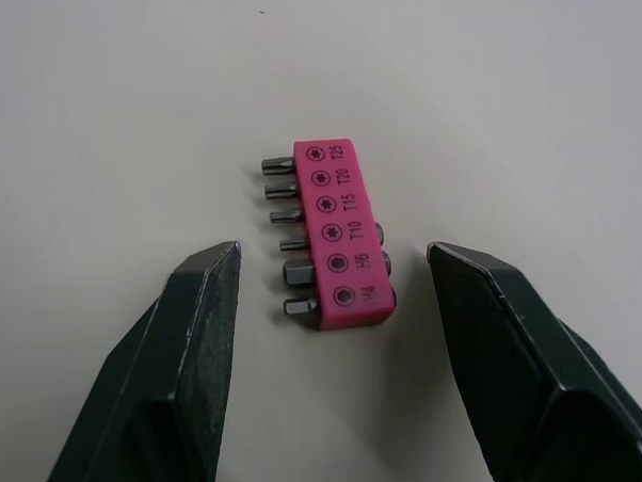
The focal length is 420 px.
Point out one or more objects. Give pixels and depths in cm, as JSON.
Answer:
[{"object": "pink bit holder", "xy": [334, 233], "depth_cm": 9.4}]

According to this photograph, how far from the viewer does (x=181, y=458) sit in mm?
61

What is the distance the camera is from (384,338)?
9.3cm

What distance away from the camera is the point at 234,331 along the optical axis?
91 mm

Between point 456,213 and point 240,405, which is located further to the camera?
point 456,213

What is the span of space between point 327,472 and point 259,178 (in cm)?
7.0

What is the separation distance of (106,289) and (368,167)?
0.232 feet

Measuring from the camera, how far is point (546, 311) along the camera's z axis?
65 mm

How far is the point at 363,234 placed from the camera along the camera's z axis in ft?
0.309

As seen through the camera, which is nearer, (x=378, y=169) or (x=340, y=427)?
(x=340, y=427)

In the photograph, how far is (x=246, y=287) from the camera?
0.096m

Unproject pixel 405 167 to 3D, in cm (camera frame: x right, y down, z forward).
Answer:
(2.3, -2.0, 11.4)

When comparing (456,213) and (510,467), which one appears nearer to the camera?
(510,467)

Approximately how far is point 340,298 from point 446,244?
0.104ft

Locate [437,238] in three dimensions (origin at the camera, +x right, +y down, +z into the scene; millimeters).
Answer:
(29, -1, 105)

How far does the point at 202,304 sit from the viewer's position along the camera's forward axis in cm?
6.8

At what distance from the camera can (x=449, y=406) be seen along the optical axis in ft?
0.283

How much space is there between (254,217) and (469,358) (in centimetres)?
5.9
